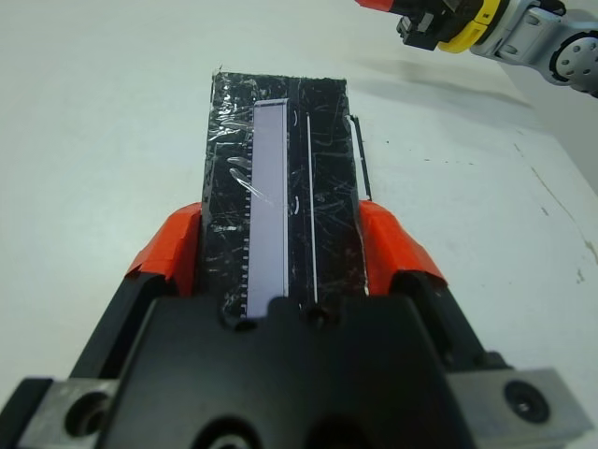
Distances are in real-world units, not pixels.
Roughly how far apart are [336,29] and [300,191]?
35.4 cm

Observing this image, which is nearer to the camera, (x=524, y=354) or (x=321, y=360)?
(x=321, y=360)

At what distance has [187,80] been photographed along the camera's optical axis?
0.24 metres

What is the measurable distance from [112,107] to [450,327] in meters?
0.25

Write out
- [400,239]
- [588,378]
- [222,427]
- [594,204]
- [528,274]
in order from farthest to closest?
[594,204] → [528,274] → [588,378] → [400,239] → [222,427]

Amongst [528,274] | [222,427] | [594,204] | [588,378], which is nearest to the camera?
[222,427]

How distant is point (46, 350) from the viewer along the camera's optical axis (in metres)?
0.11

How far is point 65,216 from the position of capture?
14.9cm

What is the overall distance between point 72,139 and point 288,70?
0.20m

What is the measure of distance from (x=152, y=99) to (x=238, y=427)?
0.803 ft

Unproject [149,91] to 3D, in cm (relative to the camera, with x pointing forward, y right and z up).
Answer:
(22.8, -10.7, 11.7)

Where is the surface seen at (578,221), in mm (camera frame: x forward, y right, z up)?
(189, 206, 10)

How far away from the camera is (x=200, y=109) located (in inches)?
8.69

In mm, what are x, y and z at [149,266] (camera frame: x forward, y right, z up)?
(83, -39, -9)

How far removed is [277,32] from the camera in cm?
33.0

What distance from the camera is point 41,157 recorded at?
6.79 inches

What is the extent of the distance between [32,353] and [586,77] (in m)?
0.41

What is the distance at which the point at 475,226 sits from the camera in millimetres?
176

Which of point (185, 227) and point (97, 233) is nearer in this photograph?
point (185, 227)

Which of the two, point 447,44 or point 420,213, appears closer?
point 420,213

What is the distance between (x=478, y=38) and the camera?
22.7cm

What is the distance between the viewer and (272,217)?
10.8 centimetres
